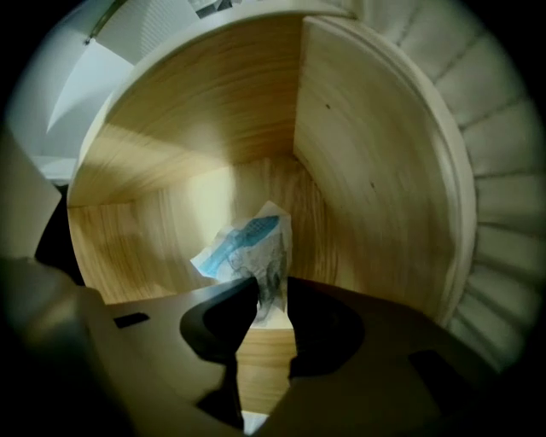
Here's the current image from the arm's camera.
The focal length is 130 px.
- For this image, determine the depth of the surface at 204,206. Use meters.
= 0.123
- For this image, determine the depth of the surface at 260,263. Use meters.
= 0.096
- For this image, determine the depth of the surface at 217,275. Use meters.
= 0.105
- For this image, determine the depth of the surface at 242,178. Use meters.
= 0.118
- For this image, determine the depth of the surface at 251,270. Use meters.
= 0.095
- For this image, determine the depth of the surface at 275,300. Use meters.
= 0.094
